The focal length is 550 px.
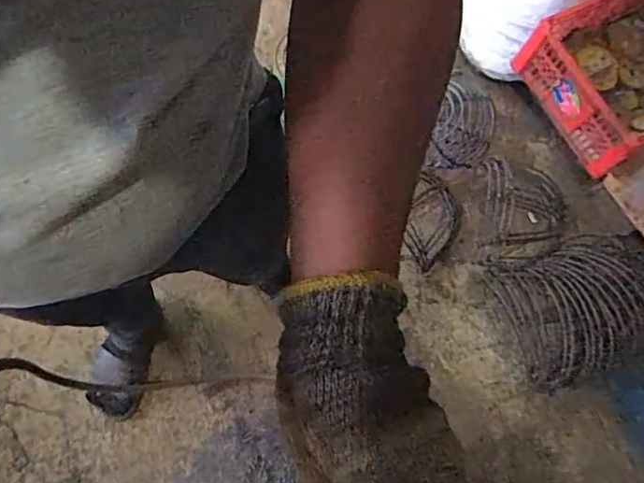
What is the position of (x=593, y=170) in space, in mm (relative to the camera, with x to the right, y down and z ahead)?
(564, -151, 1192)

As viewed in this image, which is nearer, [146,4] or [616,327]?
[146,4]

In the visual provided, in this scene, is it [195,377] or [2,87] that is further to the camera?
[195,377]

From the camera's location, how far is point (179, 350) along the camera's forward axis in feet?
3.75

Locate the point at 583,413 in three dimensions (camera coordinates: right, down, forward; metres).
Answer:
(0.550, 0.364, 1.221)

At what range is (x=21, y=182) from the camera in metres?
0.22

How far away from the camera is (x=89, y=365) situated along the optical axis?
1114 millimetres

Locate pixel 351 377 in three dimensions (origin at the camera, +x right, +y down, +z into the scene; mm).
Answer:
(12, 59, 243)

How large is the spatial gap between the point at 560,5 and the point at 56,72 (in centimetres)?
118.9

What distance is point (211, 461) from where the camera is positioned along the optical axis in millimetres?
1101

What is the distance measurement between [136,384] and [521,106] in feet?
3.66

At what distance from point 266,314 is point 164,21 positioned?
0.99 m

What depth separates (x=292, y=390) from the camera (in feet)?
0.89

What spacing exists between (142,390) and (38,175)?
0.98 m

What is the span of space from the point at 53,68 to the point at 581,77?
1086mm

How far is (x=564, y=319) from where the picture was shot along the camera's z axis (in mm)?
1143

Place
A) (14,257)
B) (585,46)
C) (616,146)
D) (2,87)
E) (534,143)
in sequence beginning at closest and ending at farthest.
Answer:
(2,87)
(14,257)
(616,146)
(585,46)
(534,143)

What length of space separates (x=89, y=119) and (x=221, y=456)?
3.308ft

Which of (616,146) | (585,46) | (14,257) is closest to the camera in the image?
(14,257)

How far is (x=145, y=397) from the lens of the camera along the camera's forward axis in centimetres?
112.9

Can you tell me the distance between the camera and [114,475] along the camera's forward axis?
42.48 inches

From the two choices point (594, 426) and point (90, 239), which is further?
point (594, 426)

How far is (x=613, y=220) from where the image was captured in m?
1.24
